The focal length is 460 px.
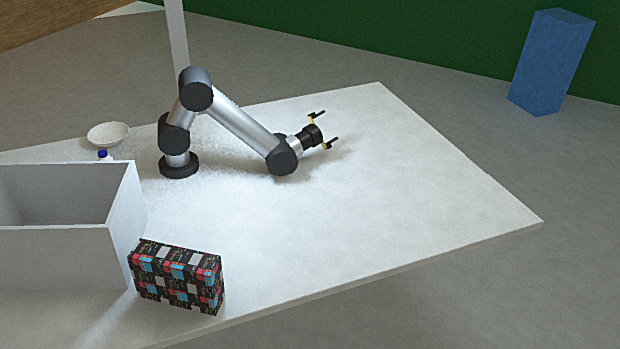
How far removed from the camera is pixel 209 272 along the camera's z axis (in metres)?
1.022

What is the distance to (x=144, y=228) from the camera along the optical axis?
1.312m

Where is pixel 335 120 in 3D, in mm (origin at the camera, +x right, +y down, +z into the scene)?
(95, -217, 1830)

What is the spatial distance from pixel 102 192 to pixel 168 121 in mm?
302

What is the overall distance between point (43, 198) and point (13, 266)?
25.0cm

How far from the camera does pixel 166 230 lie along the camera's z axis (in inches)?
51.92

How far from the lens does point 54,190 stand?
4.100 ft

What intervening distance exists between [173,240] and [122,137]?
1.962 feet

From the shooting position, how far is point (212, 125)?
1.772 metres

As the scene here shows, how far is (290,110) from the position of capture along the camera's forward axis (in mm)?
1880

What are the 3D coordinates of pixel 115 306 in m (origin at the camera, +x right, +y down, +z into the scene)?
(-0.485, 0.326, 1.111)

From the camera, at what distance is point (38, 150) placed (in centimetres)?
160.1

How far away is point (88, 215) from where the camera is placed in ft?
4.322

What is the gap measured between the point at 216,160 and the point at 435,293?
1292mm

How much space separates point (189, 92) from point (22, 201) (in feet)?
1.887

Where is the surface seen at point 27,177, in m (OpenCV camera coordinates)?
(-0.784, 0.009, 1.214)

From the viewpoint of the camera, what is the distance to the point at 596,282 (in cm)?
236.3
